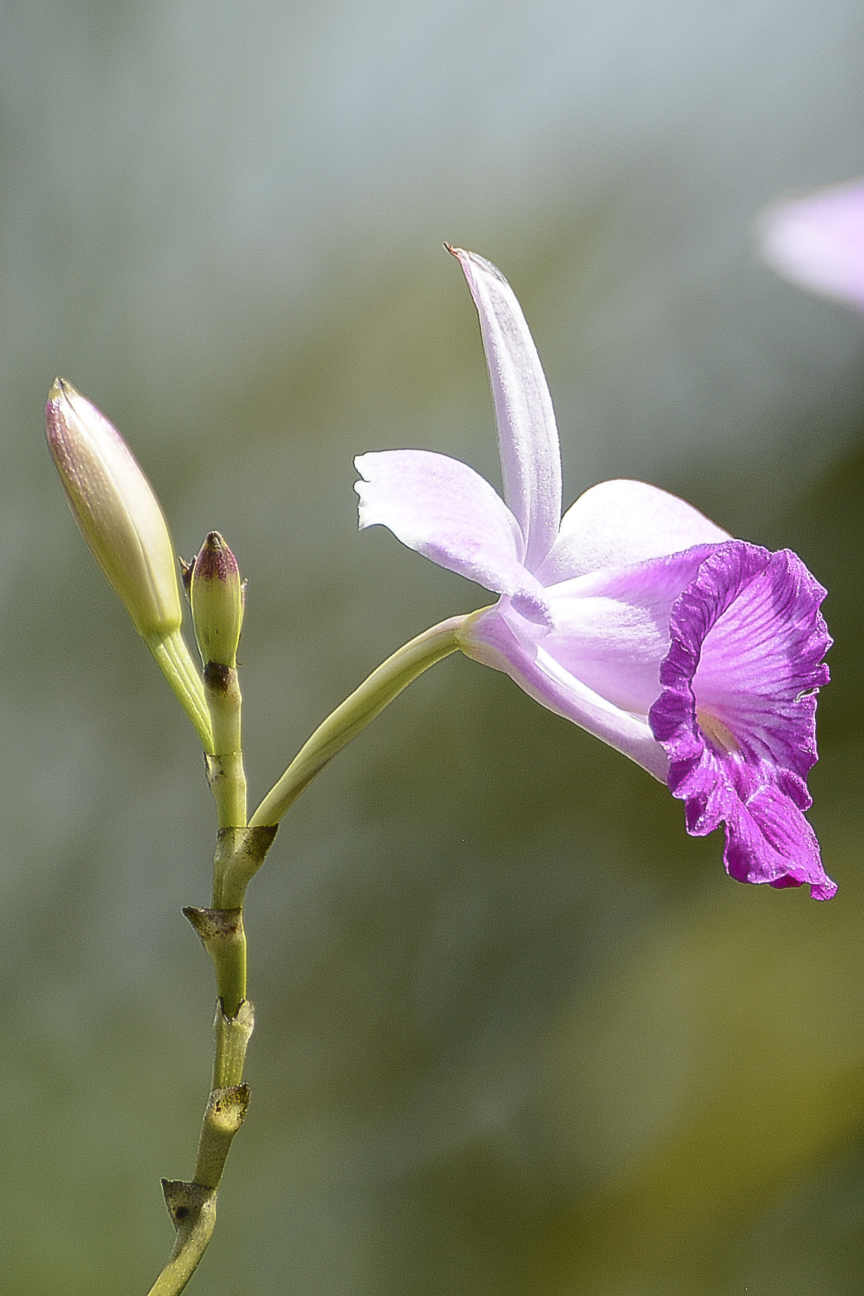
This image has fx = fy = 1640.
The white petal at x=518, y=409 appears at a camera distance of 18.7cm.
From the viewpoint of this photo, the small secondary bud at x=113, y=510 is 18.6cm away.
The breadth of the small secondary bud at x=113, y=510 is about 0.9cm.
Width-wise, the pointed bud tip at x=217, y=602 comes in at 0.6cm.
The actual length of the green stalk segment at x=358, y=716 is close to 3.3cm.
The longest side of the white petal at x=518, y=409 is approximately 3.5cm.
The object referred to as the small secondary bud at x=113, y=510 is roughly 3.2cm long.
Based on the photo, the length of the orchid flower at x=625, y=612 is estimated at 8.2cm.
